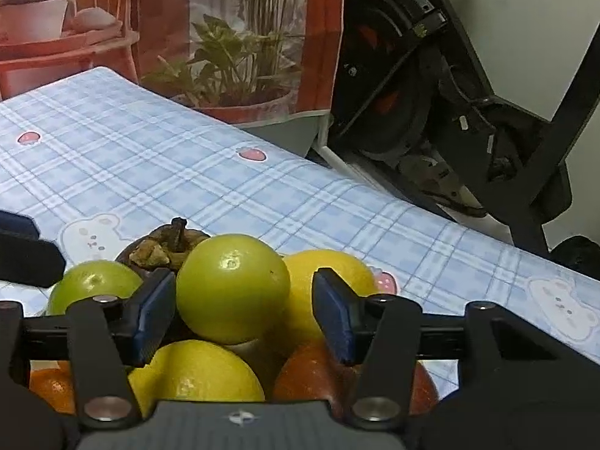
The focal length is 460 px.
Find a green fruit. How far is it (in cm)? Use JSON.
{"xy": [232, 281], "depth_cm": 16.5}
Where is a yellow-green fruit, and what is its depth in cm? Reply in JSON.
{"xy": [195, 370], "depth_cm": 15.2}
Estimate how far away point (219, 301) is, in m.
0.164
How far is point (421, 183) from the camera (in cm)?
121.7
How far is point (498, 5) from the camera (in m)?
1.029
